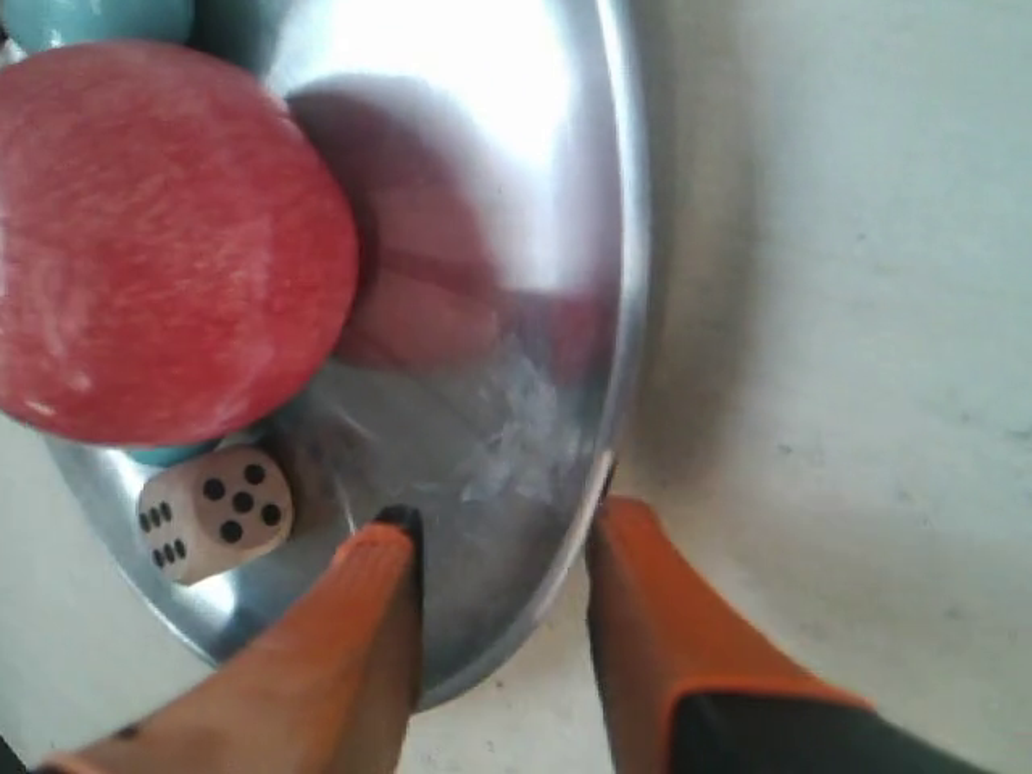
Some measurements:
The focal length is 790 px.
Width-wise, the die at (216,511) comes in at 3.8 cm.
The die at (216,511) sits 19.2 cm from the camera.
